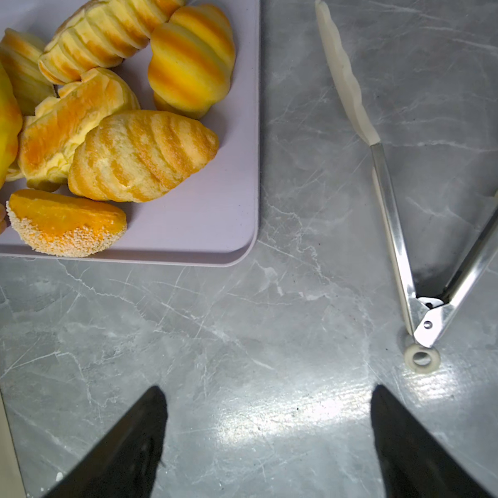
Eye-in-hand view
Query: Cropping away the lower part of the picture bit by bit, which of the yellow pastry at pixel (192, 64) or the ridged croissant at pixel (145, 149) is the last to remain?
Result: The yellow pastry.
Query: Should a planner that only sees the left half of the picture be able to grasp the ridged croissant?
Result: Yes.
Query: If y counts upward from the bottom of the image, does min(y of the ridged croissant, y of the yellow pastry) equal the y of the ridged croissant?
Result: Yes.
